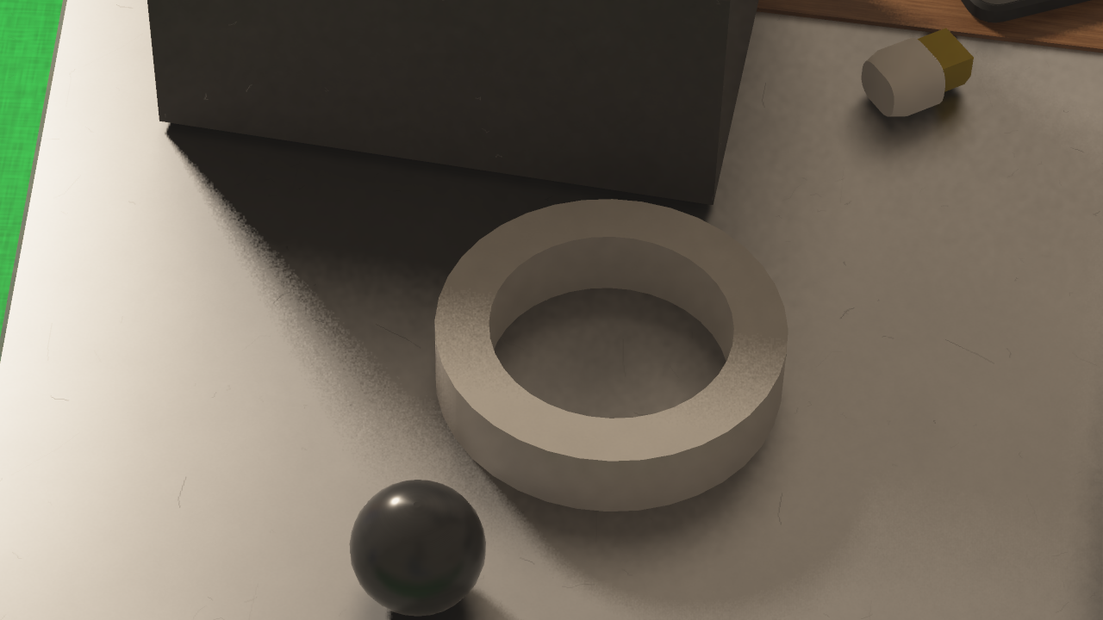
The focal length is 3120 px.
How far away from the viewer does the plug at (x=915, y=73) sit? (in centimeters) A rough figure will do. -> 105
In three-dimensional space, how far apart are the plug at (x=915, y=73) and the ball at (x=417, y=548)? (in centimeters) A rough figure will do. -> 27
distance from camera to the ball at (x=417, y=548)? (in centimeters) A rough figure will do. -> 89
Quick sanity check: the surface at (x=713, y=21) more than 40 cm out from the camera? Return a boolean. -> true
How far is the surface at (x=944, y=94) from me, looking through this camera? (in centimeters) A rough figure will do. -> 106
Need depth of the surface at (x=711, y=10) from the camera. (in centimeters) A rough figure will do. -> 97
Guess how far the surface at (x=279, y=73) is from the lens. (in centimeters) A rough figure will do. -> 103
the depth at the surface at (x=705, y=480)? (in centimeters) A rough figure will do. -> 95
